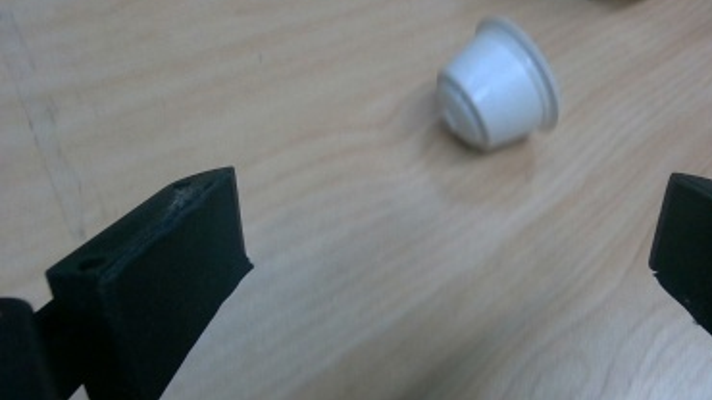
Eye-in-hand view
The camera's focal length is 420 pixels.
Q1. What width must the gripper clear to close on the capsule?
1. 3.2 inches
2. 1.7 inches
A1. 2.

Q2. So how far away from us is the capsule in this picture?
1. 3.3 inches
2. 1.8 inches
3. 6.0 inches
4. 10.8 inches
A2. 3.

